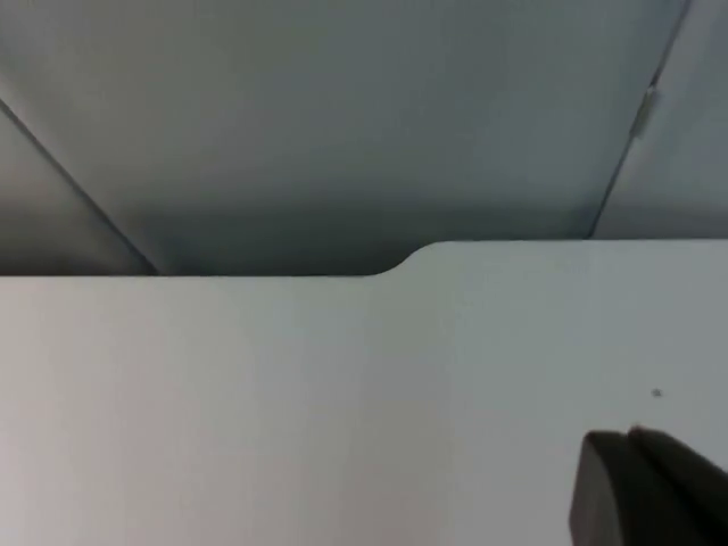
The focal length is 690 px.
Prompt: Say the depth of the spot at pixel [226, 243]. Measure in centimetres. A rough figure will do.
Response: 63 centimetres.

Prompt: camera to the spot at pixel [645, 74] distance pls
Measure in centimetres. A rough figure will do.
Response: 39 centimetres.

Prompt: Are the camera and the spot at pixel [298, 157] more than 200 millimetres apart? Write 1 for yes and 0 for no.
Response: 1

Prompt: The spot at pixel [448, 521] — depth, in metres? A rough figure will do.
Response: 0.47 metres.

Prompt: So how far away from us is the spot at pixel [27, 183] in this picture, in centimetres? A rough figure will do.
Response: 56 centimetres.

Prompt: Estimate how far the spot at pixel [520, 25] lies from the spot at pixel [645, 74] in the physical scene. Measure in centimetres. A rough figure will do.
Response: 8 centimetres.

